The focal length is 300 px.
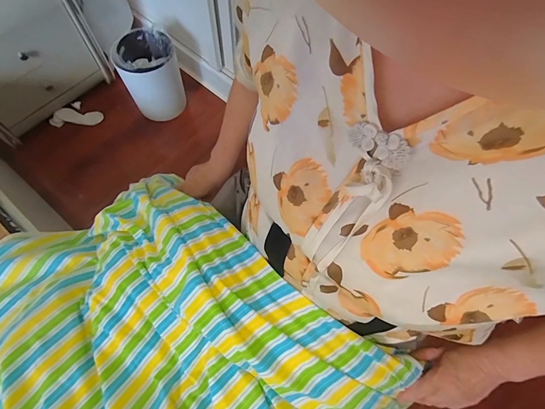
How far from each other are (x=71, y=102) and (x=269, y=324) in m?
1.278

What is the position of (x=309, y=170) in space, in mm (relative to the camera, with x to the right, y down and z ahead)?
(34, -31, 281)

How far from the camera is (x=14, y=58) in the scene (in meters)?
0.966

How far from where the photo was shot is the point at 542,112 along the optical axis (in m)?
0.155

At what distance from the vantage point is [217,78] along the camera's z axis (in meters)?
1.352

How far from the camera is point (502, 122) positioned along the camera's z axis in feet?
0.548

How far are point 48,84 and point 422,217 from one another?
1.326m

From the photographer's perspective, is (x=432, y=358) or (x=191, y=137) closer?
(x=432, y=358)

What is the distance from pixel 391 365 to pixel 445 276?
0.250m

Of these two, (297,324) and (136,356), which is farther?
(136,356)

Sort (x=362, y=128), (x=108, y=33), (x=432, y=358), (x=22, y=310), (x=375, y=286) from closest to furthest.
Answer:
(x=362, y=128), (x=375, y=286), (x=432, y=358), (x=22, y=310), (x=108, y=33)

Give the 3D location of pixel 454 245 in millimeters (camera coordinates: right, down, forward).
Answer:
(127, 29, 214)

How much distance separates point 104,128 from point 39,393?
1017mm

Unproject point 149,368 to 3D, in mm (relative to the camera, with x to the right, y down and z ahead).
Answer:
(-201, 269, 489)

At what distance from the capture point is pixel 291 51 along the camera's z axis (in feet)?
0.828

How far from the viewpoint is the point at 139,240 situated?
527 mm

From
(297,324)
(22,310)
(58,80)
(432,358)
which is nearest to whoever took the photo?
(297,324)

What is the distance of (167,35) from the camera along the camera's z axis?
1085 mm

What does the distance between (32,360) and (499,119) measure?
0.656 m

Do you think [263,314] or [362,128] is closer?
[362,128]

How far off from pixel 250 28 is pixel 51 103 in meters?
1.195

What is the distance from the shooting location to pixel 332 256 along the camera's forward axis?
0.279 metres

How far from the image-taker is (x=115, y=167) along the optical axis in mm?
1163
